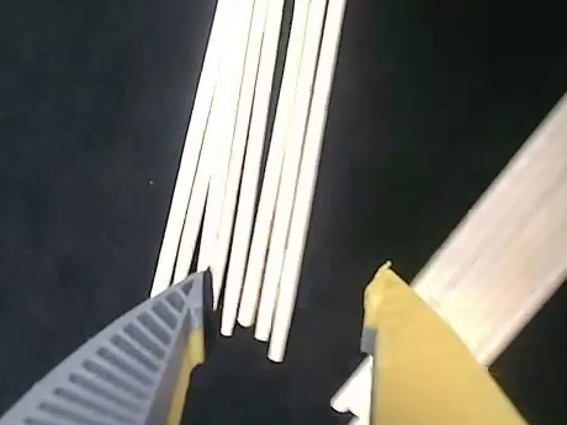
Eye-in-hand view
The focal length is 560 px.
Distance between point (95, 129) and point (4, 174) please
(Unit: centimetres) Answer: 3.5cm
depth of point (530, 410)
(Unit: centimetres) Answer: 21.1cm
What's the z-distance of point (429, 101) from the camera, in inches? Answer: 7.6in
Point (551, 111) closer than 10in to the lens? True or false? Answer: true
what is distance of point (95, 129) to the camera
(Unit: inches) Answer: 7.4in
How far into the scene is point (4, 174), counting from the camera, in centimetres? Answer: 18.7cm
